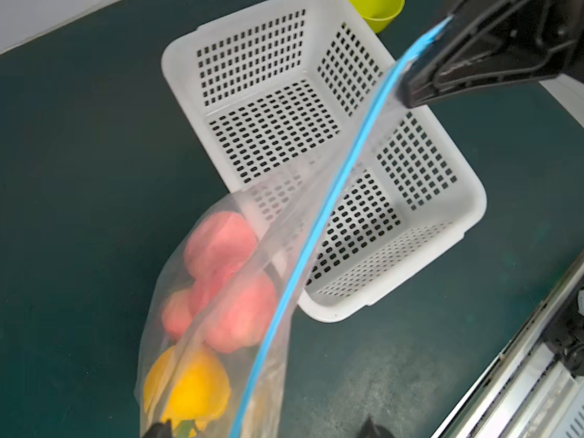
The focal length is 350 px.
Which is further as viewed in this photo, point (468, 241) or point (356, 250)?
point (468, 241)

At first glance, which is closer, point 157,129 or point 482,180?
point 157,129

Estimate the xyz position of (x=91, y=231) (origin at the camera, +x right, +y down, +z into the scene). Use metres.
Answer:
(-0.245, 0.015, 0.417)

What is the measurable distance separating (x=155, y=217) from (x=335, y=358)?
0.278 meters

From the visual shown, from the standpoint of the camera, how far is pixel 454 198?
1.460ft

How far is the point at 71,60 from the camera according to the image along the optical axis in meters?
0.487

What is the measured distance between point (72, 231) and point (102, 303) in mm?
92

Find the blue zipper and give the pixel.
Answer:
(322,216)

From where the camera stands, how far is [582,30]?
16.7 cm

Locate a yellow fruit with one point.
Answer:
[191, 387]

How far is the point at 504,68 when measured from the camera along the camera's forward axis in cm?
17.3

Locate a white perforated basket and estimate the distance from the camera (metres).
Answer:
(477, 203), 0.419 metres

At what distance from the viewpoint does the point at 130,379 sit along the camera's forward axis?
1.224 ft

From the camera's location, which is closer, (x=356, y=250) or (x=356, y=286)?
(x=356, y=286)

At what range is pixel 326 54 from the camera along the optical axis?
522 mm

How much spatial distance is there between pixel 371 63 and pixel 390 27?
19.9cm

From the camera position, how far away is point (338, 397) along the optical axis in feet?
1.357

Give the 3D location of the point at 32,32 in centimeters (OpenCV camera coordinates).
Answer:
(-35.2, -23.4, 47.7)

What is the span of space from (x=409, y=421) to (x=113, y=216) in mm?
433

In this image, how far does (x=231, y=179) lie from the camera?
1.187 ft
